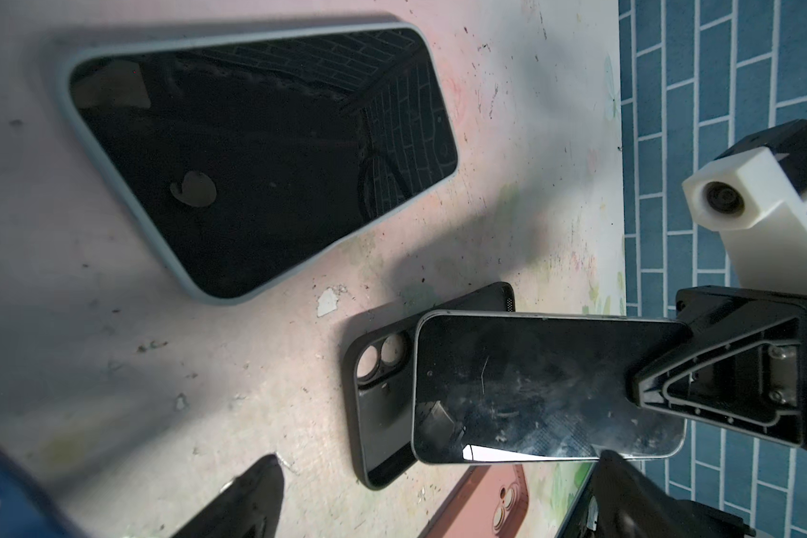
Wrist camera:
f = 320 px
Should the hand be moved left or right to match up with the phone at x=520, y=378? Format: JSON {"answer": "right"}
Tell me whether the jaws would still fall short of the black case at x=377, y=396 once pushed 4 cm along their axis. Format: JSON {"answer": true}
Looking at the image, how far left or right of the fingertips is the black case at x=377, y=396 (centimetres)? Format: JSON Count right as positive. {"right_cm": -2.9}
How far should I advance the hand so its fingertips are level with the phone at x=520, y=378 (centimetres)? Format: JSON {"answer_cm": 5.0}
